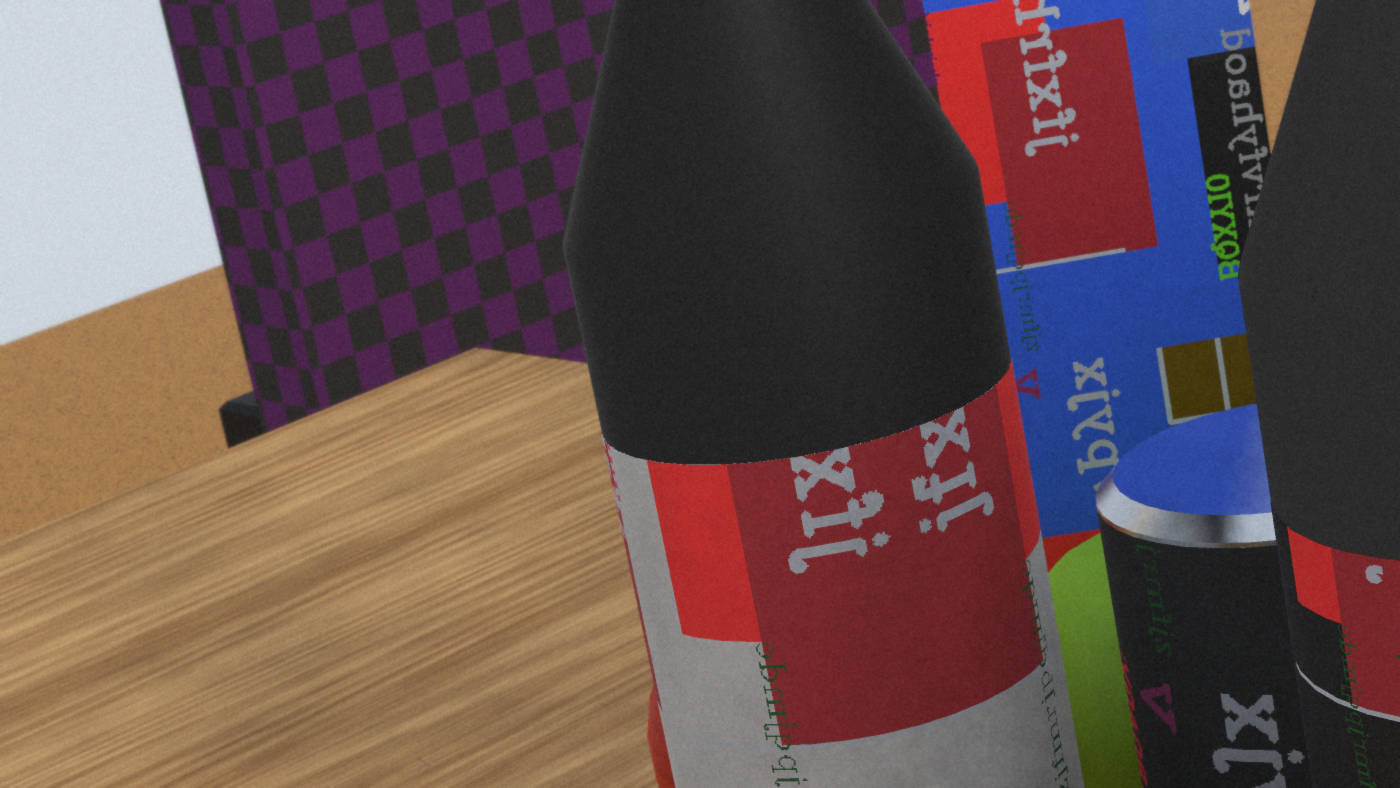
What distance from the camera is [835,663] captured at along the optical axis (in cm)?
56.3

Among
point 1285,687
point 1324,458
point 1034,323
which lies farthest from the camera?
point 1034,323

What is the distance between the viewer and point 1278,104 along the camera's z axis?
5228mm

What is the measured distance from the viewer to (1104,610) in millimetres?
694

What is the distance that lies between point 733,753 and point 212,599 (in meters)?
0.47

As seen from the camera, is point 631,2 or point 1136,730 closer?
point 631,2

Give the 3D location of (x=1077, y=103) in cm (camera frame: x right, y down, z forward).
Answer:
(8.5, -6.5, 72.4)

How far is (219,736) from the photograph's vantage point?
902 mm

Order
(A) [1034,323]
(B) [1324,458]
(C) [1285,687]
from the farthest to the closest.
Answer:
(A) [1034,323] > (C) [1285,687] > (B) [1324,458]

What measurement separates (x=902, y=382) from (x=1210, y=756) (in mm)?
115

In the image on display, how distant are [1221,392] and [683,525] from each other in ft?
0.71

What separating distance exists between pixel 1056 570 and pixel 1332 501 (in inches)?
10.16

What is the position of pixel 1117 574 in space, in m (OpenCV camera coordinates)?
(0.081, 0.035, 0.625)

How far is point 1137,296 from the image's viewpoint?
736 millimetres

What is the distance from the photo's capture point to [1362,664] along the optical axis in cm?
46.6

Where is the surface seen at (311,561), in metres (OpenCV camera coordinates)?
(-0.125, 0.054, 1.036)

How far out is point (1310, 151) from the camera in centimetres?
45.5

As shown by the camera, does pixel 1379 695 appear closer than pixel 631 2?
Yes

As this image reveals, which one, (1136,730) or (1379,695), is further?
(1136,730)

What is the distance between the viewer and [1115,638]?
2.263ft

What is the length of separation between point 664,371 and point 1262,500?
12.4cm

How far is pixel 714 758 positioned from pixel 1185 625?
0.10m

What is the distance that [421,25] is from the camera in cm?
167.5
